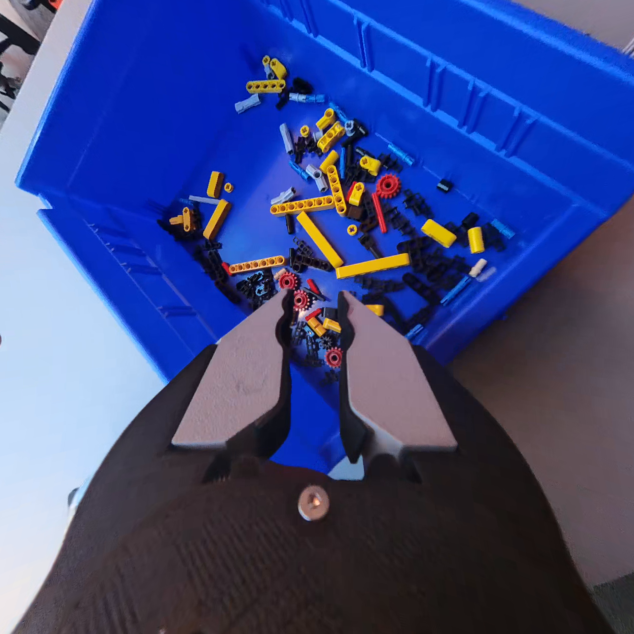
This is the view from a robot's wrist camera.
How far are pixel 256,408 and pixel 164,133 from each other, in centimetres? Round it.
About 27 cm

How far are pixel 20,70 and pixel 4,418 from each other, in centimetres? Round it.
About 209 cm

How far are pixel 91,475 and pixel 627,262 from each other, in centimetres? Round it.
About 55 cm

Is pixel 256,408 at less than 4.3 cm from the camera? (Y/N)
N

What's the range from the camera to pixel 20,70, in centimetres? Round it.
About 141 cm

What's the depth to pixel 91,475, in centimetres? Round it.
About 33 cm

